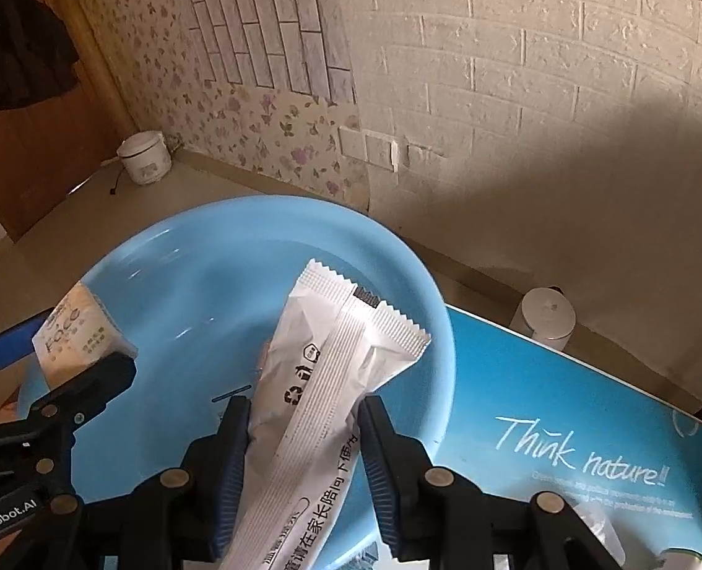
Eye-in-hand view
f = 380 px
What's the range from the camera to point 289,378, in centimeters? Return JSON.
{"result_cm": 11.5}
At which pixel can you see a basin, and how far away, in centimeters? Return JSON.
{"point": [192, 278], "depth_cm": 26.6}
Give the pixel coordinates of a long white sachet. Return JSON.
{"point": [303, 439]}
What's the range from the camera to point 429,318, in centimeters? Return JSON.
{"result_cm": 17.8}
Locate a white pot with one point. Return JSON.
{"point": [548, 315]}
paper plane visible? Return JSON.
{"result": false}
